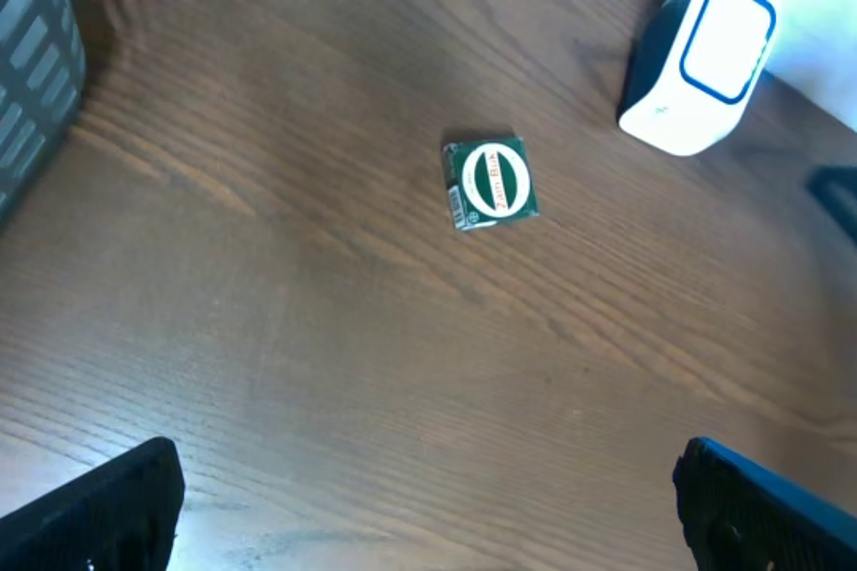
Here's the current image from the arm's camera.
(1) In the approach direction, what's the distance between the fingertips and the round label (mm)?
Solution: Roughly 320 mm
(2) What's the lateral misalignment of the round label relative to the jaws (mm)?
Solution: 54 mm to the right
